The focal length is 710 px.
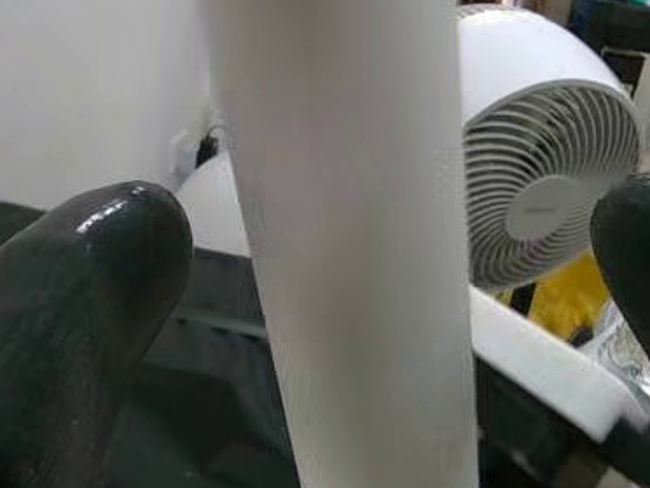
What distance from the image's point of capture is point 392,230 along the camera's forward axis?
0.09 m

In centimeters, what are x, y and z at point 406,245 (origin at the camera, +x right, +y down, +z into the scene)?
(1.0, 0.0, 8.9)

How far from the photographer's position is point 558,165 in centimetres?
61.4

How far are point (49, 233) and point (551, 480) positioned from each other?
13.1cm

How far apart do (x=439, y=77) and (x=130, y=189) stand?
0.144 feet

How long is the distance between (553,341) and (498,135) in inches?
17.44

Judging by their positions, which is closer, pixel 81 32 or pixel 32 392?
pixel 32 392

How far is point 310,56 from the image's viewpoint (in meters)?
0.07

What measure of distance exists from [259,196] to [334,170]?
0.01m

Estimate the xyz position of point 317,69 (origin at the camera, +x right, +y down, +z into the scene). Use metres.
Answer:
(-0.001, -0.019, 0.075)

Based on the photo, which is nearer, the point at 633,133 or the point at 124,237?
the point at 124,237

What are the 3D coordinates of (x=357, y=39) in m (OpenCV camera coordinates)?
(0.003, -0.022, 0.073)

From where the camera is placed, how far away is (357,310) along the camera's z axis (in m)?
0.09

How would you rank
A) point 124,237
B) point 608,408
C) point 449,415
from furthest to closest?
point 608,408 > point 449,415 > point 124,237

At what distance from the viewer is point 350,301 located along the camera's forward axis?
0.09 meters

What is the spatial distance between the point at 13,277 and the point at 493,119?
1.777 ft

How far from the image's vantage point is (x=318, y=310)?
95mm

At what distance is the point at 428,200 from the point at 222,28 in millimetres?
32

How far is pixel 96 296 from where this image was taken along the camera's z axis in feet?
0.24

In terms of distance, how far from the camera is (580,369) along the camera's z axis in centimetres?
16.0

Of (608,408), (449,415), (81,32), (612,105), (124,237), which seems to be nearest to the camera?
(124,237)

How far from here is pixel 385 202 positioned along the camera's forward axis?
85mm

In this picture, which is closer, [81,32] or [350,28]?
[350,28]
